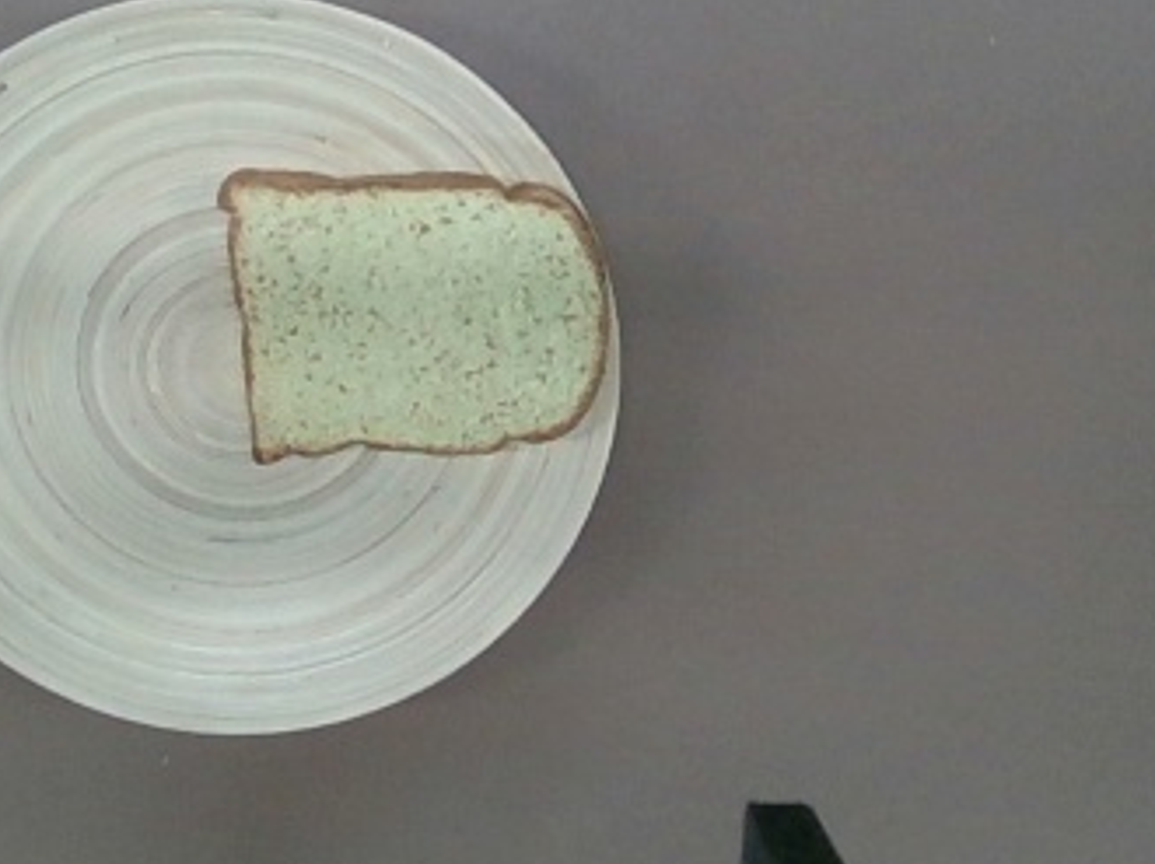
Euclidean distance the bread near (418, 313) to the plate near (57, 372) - 0.150 m
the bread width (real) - 0.141 m
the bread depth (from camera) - 0.516 m
